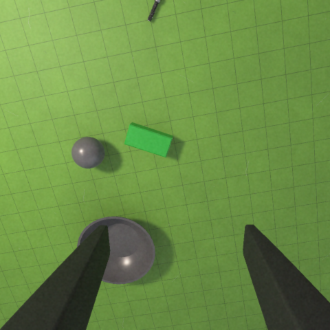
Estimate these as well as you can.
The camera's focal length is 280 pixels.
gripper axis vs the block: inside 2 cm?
nope
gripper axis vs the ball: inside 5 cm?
nope
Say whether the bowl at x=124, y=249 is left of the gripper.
yep
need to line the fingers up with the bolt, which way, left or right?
Left for the bolt.
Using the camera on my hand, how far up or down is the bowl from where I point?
Should be 17.5 cm down.
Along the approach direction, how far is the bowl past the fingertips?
22.4 cm along the approach axis.
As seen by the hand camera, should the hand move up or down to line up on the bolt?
Go up.
